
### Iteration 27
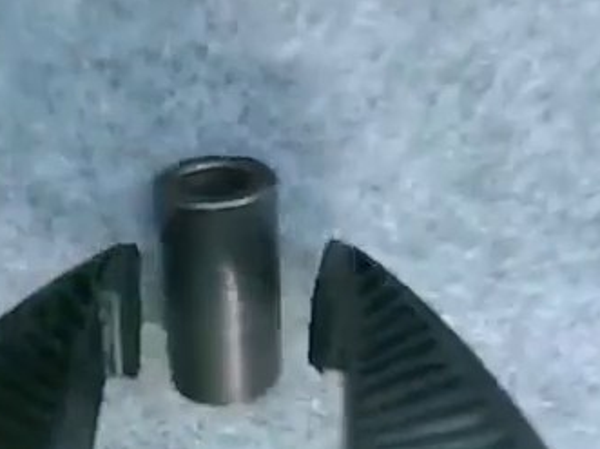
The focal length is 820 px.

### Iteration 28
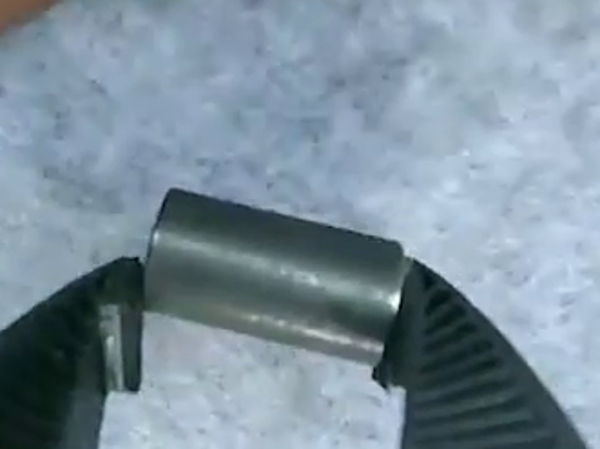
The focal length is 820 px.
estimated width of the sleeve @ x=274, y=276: 17 mm

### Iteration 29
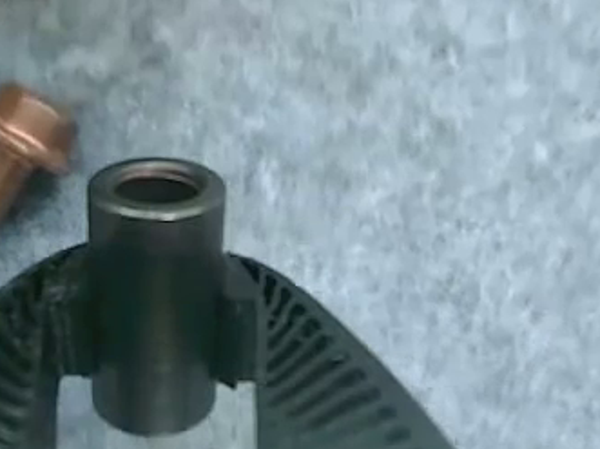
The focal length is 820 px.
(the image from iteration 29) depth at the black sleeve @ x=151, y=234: 104 mm
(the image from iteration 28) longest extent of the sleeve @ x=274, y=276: 35 mm
